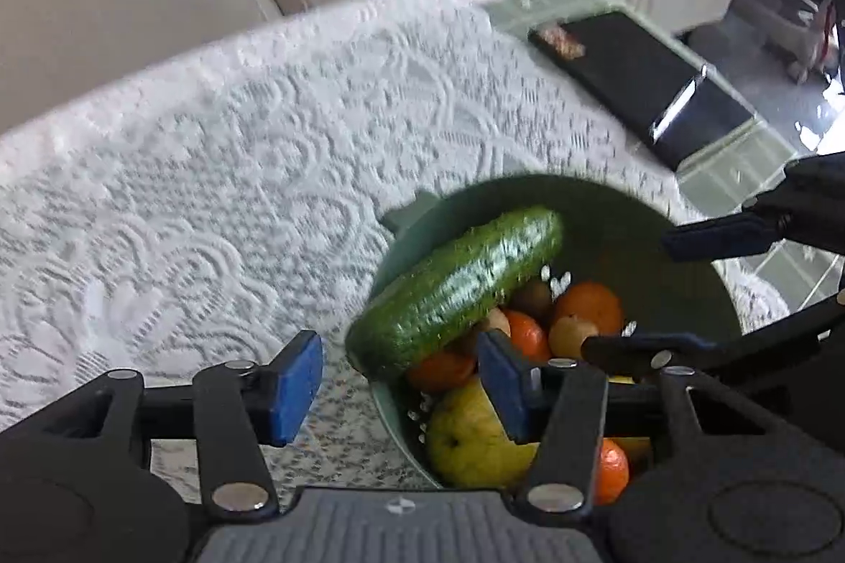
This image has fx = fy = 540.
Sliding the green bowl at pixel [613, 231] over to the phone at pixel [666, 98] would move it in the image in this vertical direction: up.
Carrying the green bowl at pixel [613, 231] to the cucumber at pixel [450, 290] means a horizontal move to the left in the frame.
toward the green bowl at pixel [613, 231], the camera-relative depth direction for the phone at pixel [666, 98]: closer
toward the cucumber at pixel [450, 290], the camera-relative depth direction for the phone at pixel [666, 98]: closer
